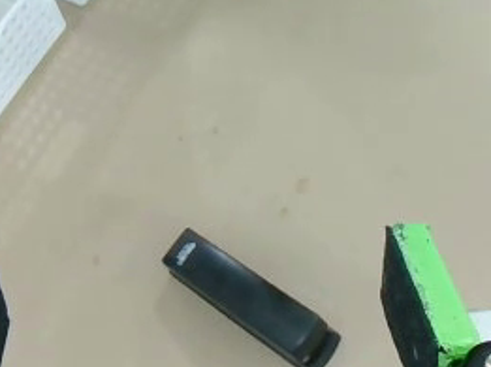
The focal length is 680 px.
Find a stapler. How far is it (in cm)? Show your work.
Location: (251, 300)
Endpoints: (172, 245), (329, 357)
Size in pixels = sqrt((329 - 172)^2 + (357 - 245)^2) = 193 px
True size: about 11.9 cm
Distance from the camera = focal length * true size / size in pixels = 680 * 11.9 / 193 = 41.9 cm
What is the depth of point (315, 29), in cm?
52.2
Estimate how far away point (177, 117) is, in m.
0.503
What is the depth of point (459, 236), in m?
0.424
